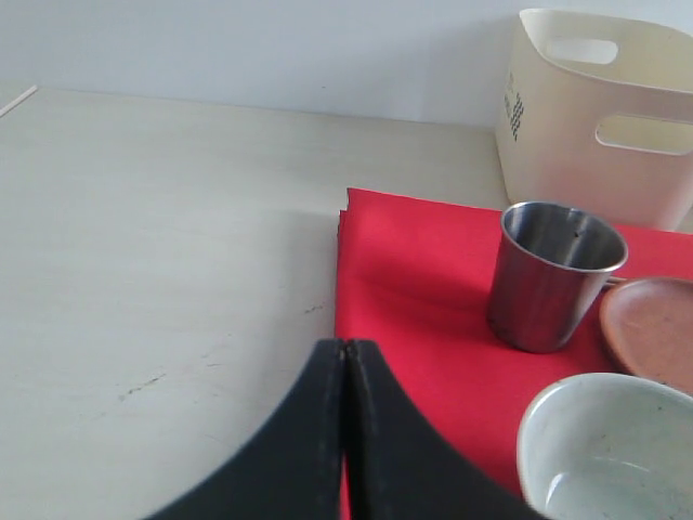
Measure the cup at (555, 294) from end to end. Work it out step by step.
Actual size ≈ 9.9 cm
Endpoints: (548, 352), (568, 207)
Apparent size = √((568 − 548)² + (352 − 207)²) = 146 px
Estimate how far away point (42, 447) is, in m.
0.285
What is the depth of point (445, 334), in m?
0.370
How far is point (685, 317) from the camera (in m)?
0.396
